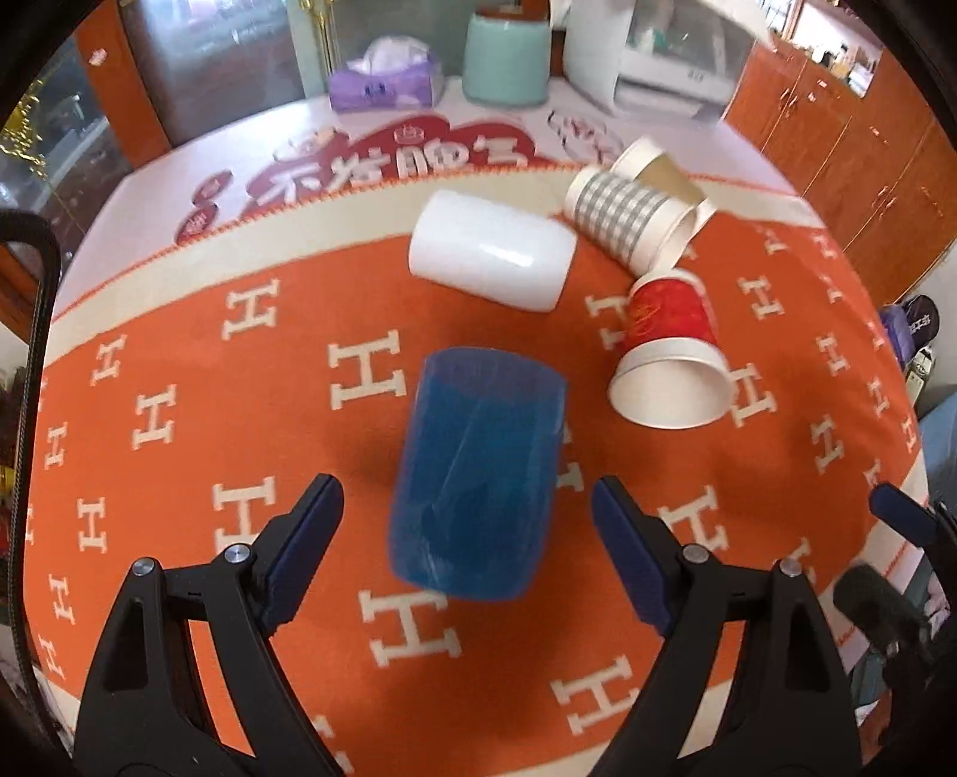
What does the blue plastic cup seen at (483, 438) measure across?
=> 0.066 m.
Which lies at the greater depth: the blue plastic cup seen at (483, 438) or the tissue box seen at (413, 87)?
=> The tissue box.
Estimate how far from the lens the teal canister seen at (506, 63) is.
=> 0.320 m.
